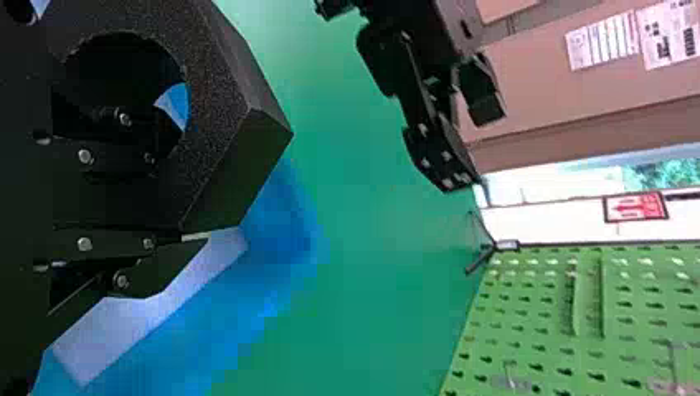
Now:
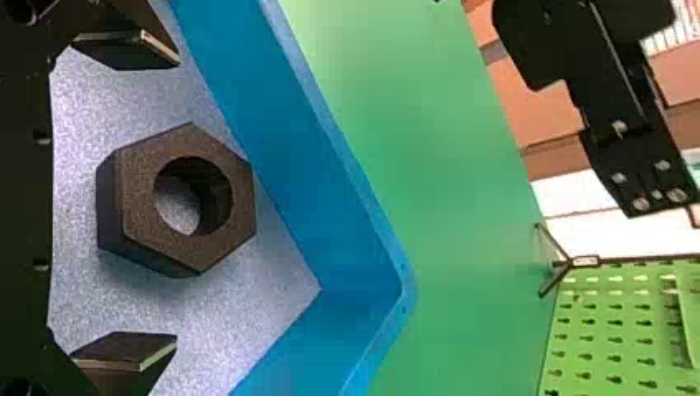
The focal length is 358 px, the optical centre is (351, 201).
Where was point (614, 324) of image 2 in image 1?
[523, 299]
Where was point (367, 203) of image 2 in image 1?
[285, 176]
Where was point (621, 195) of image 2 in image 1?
[434, 176]
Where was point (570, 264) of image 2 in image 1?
[494, 247]
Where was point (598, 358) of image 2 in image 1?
[505, 328]
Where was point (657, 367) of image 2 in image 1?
[549, 334]
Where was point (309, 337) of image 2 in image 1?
[231, 284]
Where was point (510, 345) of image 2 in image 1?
[430, 313]
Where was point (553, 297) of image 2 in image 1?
[479, 276]
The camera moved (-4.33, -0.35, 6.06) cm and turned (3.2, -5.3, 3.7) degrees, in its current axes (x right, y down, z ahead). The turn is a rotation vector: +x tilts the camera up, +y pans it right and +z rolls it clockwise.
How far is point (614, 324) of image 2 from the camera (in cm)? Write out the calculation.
Match in image 1: (523, 299)
Lens distortion: small
Corrected for the turn = (523, 299) rotated by (-3.2, 5.3, -3.7) degrees = (576, 313)
Disparity in x = 576 − 614 = -38 px
Pixels from centre = 576 − 351 = 225 px
Depth = (focal length × move right − pixels from centre × move ahead) ÷ disparity = (358 × (-4.33) − 225 × 6.06) ÷ (-38) = (-1550.14 − 1363.5) ÷ (-38) = -2913.64 ÷ (-38) = 76.7 cm
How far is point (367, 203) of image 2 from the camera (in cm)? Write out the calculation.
Match in image 1: (285, 176)
Lens distortion: small
Corrected for the turn = (285, 176) rotated by (-3.2, 5.3, -3.7) degrees = (318, 199)
Disparity in x = 318 − 367 = -49 px
Pixels from centre = 318 − 351 = -33 px
Depth = (focal length × move right − pixels from centre × move ahead) ÷ disparity = (358 × (-4.33) − (-33) × 6.06) ÷ (-49) = (-1550.14 − (-199.98)) ÷ (-49) = -1350.16 ÷ (-49) = 27.6 cm
